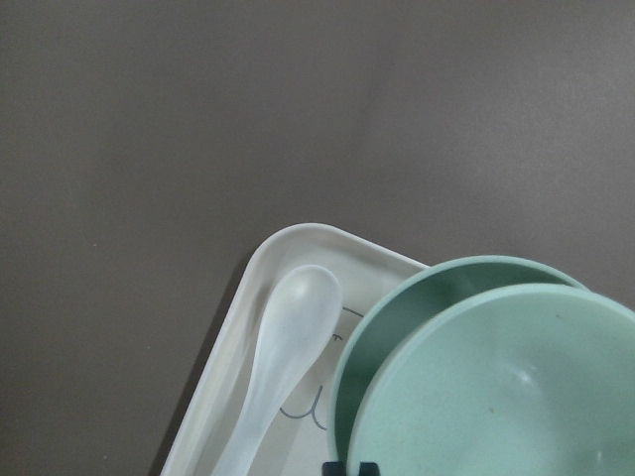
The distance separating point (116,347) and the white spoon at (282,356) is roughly 8.6 centimeters.
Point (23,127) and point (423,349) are 22.8 centimeters apart.
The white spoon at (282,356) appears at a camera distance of 23.1 centimeters.
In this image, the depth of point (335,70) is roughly 25.3 centimeters.
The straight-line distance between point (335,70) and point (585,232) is 16.6 centimeters.
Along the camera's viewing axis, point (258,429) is 22.5 centimeters out.
